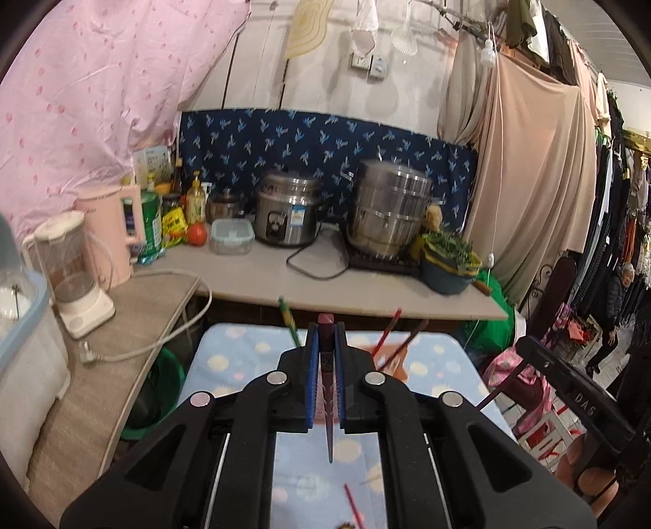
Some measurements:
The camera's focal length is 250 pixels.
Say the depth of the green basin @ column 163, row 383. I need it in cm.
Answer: Approximately 55.1 cm.
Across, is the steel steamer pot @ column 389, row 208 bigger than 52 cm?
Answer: no
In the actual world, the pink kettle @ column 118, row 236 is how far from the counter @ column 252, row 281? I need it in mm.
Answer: Just about 403 mm.
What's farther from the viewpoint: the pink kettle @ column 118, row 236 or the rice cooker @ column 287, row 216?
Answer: It would be the rice cooker.
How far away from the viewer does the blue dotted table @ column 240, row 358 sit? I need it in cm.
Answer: Around 48.8 cm.
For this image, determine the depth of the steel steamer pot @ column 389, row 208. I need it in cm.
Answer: The depth is 77.3 cm.
